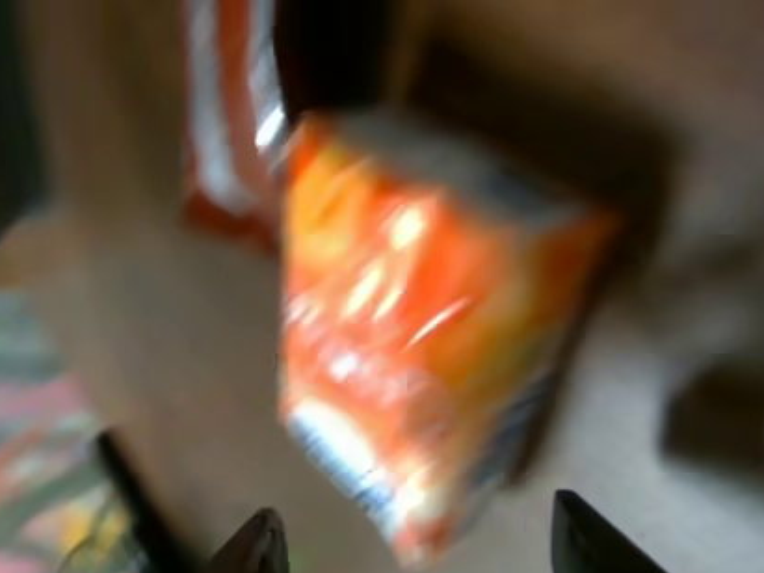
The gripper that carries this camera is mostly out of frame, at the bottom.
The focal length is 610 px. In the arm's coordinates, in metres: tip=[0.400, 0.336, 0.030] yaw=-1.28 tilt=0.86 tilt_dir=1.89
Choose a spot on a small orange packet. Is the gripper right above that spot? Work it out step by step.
Small orange packet: pixel (441, 255)
Where the gripper would land: (458, 512)
Error right in the picture ~ -0.002 m
Error up in the picture ~ 0.046 m
Picture right, in the arm's axes = (cos(yaw), sin(yaw)) = (cos(-1.28), sin(-1.28)) = (0.287, -0.958)
Picture up, in the arm's axes = (-sin(yaw), cos(yaw)) = (0.958, 0.287)
Move = error right * picture right + error up * picture up = -0.002 * (0.287, -0.958) + 0.046 * (0.958, 0.287) = (0.043, 0.015) m
New position = tip + move = (0.400, 0.336) + (0.043, 0.015) = (0.443, 0.351) m
Length of the move = sqrt(0.043**2 + 0.015**2) = 0.046 m
Lined up (within 0.02 m)? 0.046 >= 0.02, so no
